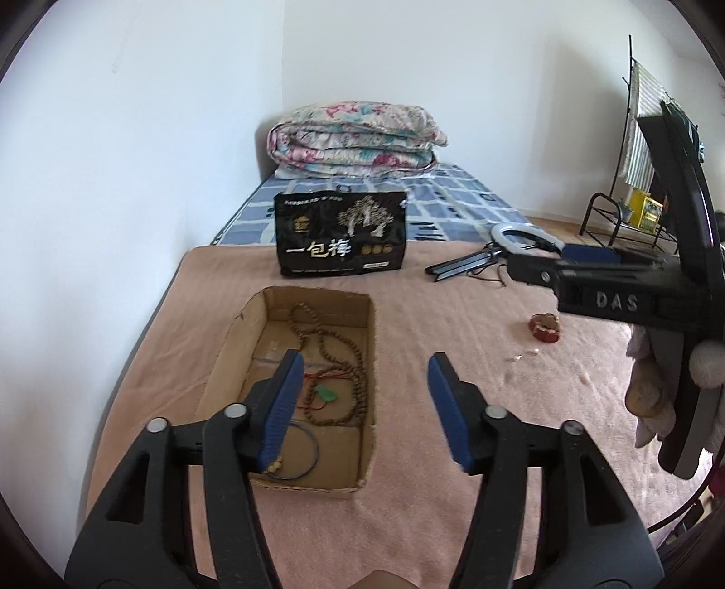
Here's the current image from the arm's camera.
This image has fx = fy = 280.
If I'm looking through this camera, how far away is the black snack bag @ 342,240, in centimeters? Around 48.7 centimeters
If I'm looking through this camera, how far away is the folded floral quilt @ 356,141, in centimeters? Around 101.6 centimeters
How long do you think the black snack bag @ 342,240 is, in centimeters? Around 23.2 centimeters
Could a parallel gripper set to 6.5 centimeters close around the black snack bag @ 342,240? Nope
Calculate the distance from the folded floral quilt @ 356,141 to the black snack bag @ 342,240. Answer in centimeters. Around 72.9 centimeters
